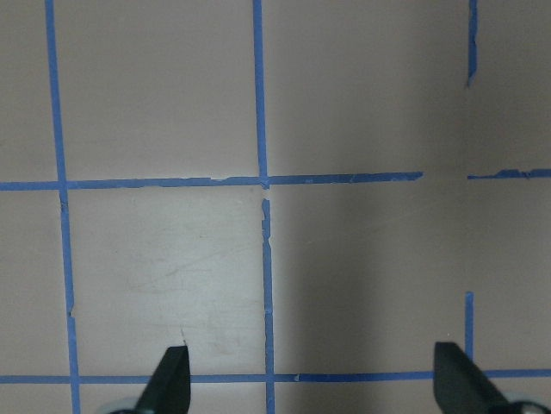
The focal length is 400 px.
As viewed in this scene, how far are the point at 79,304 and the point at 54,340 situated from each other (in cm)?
5.6

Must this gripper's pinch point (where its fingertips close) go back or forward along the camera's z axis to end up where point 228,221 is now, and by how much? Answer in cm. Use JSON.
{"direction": "forward", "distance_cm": 31.5}

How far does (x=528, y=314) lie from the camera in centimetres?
48.0

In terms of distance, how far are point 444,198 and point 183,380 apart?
1.347 feet

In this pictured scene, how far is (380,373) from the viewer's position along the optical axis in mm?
487

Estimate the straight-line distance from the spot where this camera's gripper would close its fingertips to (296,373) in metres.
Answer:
0.359

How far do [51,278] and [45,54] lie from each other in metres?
0.264

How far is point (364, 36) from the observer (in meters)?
0.457

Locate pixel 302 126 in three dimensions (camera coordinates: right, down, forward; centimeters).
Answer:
(2.9, -9.6, 46.6)

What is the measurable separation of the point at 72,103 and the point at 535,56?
0.539 meters

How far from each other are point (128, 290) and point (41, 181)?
16.5cm

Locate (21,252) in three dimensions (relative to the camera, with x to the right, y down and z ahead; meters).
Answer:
(-0.310, 0.053, 0.481)

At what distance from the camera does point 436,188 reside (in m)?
0.469

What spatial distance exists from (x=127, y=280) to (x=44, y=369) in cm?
15.6

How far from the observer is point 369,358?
19.14 inches

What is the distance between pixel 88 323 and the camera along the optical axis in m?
0.487

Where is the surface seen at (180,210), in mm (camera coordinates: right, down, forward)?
(-116, 3, 475)

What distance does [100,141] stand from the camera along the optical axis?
47.0cm

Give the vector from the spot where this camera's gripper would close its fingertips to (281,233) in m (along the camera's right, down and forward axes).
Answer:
(-0.007, -0.028, 0.316)

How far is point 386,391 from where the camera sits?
489 mm

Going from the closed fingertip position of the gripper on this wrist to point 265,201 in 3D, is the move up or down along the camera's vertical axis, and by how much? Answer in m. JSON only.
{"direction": "up", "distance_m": 0.066}

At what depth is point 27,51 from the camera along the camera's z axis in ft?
1.520
